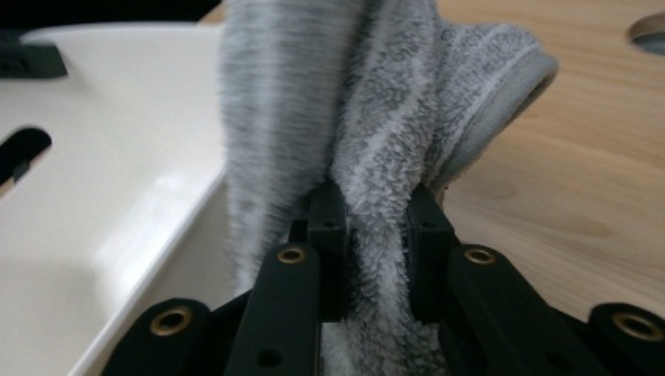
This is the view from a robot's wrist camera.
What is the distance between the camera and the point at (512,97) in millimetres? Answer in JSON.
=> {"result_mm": 93}
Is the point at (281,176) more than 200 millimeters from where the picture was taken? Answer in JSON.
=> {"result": false}
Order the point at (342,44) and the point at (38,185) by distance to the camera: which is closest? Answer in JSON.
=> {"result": "point at (342,44)"}
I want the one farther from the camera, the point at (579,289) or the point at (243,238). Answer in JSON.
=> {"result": "point at (579,289)"}
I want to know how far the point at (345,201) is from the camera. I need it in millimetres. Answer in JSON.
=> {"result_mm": 90}
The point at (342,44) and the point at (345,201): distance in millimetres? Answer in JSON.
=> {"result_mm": 40}
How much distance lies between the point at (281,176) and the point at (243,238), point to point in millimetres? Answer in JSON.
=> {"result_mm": 21}
